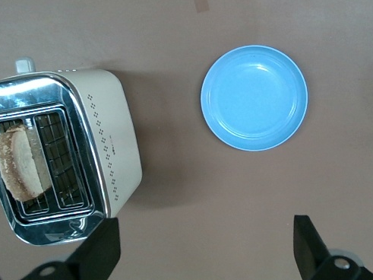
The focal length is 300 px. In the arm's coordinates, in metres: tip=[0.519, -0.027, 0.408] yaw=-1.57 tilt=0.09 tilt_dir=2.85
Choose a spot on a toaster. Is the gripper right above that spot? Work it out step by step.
Toaster: pixel (107, 139)
Going straight down, the gripper lands at: (227, 105)
Error right in the image ≈ -0.182 m
Error up in the image ≈ -0.029 m
Image right, in the arm's axes = (cos(yaw), sin(yaw)) = (cos(-1.57), sin(-1.57)) = (0.001, -1.000)
Image up, in the arm's axes = (-sin(yaw), cos(yaw)) = (1.000, 0.001)
Move = error right · image right + error up · image up = -0.182 · (0.001, -1.000) + (-0.029) · (1.000, 0.001) = (-0.029, 0.182) m
Goal = tip + move = (0.519, -0.027) + (-0.029, 0.182) = (0.490, 0.155) m
Distance to move = √((-0.029)² + 0.182²) = 0.184 m
Lined up (within 0.02 m)? 0.184 ≥ 0.02, so no
